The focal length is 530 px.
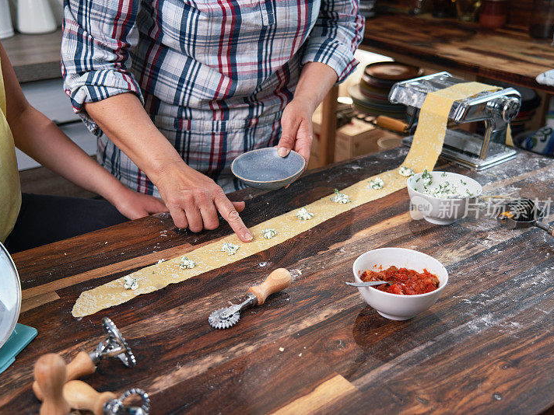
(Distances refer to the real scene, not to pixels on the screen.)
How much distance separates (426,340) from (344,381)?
0.19 m

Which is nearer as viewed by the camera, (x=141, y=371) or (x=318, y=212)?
(x=141, y=371)

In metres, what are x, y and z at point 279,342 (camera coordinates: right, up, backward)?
(0.00, -0.24, -0.94)

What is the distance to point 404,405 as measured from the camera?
0.80m

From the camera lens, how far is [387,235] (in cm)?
128

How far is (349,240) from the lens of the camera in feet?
4.11

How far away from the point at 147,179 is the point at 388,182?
74 centimetres

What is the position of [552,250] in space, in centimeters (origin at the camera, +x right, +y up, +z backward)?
(62, -10, -121)

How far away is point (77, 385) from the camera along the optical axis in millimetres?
784

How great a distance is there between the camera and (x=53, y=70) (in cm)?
235

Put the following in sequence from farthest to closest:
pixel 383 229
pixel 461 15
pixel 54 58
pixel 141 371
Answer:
1. pixel 461 15
2. pixel 54 58
3. pixel 383 229
4. pixel 141 371

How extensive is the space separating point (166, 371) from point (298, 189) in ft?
2.46

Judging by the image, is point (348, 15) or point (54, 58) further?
point (54, 58)

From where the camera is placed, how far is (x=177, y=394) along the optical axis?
0.82m

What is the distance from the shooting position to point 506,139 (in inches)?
67.0

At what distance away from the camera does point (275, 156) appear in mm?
1454

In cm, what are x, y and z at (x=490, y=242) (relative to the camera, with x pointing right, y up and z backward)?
(50, -8, -125)

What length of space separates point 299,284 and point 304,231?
0.22 metres

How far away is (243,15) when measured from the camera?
144 centimetres

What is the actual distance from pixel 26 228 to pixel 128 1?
673 mm

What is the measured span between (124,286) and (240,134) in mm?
722

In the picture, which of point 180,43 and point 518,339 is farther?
point 180,43

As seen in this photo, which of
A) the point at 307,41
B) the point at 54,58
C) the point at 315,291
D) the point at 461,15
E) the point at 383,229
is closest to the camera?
the point at 315,291
